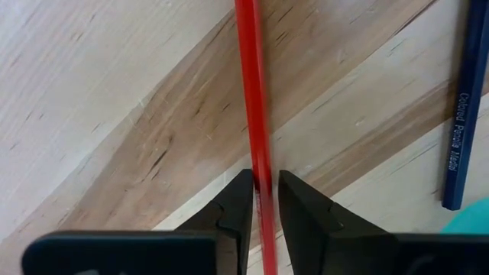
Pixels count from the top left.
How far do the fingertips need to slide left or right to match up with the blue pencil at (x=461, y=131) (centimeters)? 7.5 cm to the right
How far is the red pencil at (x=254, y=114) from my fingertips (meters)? 0.034 m
